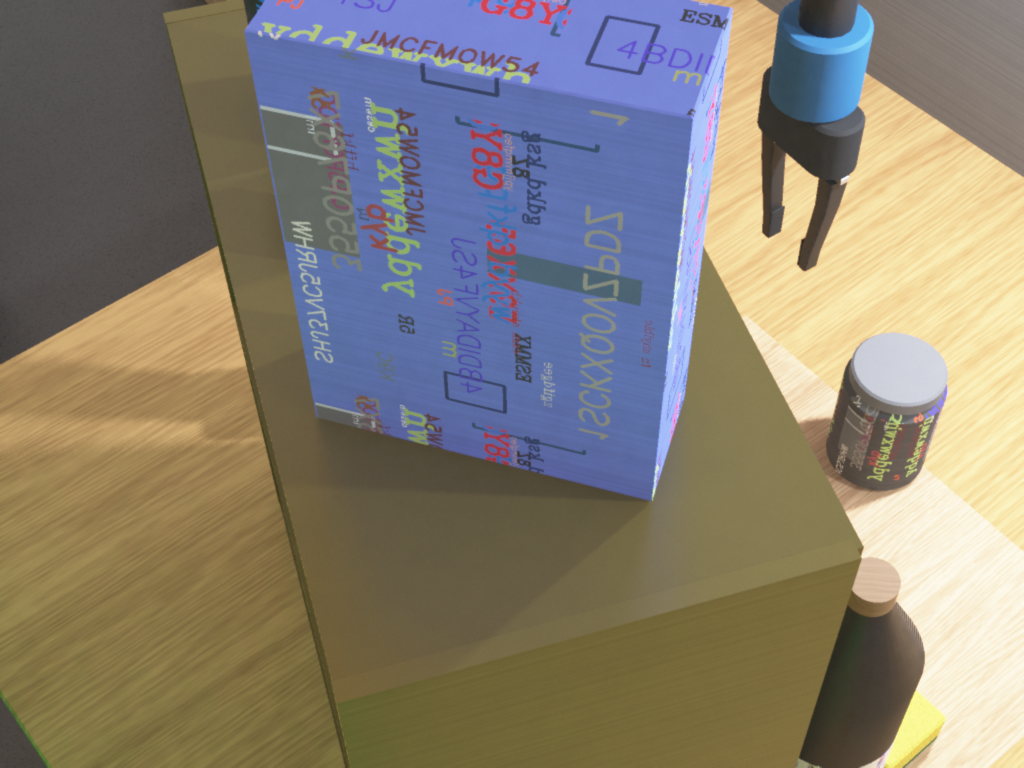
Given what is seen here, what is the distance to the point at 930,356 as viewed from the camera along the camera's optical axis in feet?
3.928

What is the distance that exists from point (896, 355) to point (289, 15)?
0.786m

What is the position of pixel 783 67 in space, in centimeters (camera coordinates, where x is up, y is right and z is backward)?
(23.4, 20.0, -110.5)

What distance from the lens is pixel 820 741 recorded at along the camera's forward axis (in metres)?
0.916

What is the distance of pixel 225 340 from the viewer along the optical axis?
137.4 cm

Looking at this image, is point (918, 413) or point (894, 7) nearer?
point (918, 413)

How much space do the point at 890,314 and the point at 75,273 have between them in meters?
1.391

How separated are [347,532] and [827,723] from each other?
0.384 meters

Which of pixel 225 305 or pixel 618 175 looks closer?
pixel 618 175

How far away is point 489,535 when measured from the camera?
0.649 m

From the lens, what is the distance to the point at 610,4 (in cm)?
52.4

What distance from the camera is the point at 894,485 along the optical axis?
1248 millimetres

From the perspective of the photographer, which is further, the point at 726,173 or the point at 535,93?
the point at 726,173

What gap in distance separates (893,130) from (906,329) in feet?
0.893

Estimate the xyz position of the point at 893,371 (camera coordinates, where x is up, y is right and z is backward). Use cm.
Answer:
(1.0, 30.3, -118.8)

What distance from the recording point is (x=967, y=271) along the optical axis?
141.6 centimetres

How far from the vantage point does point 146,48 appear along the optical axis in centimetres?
265.9

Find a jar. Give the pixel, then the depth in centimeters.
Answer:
[887, 411], 117.7 centimeters
